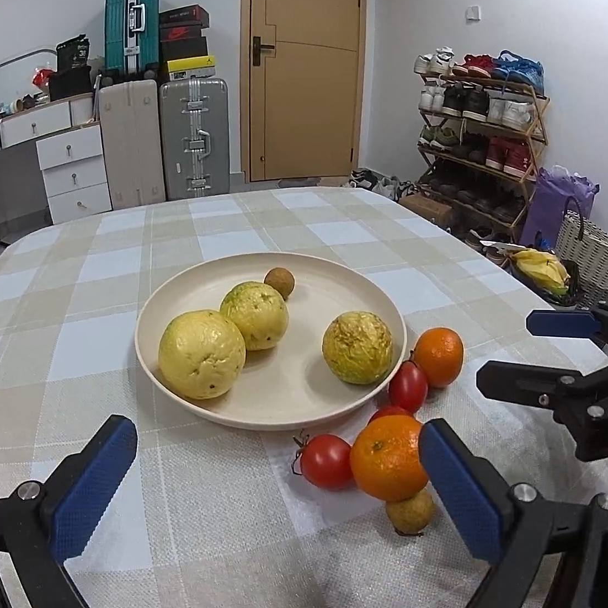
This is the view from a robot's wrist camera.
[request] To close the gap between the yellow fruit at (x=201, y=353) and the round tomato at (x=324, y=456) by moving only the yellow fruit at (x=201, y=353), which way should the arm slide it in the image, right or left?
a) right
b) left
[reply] a
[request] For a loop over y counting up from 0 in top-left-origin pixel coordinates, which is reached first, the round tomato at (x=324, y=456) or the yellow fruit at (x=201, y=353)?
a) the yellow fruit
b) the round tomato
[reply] a
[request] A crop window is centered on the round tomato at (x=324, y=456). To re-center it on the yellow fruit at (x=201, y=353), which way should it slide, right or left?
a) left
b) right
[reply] a
